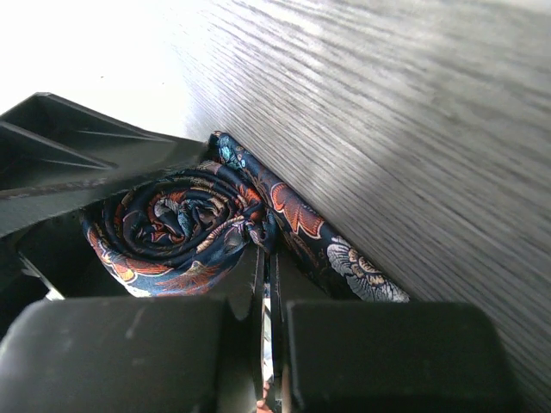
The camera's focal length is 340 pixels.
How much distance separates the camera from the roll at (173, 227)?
14.0cm
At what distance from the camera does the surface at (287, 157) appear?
10.3cm
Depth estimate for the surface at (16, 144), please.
13.5cm
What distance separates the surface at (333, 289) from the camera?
9.6cm
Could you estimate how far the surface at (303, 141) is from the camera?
9.0cm
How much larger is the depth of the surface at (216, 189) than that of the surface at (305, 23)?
7.6cm
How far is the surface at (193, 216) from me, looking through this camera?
14.1cm
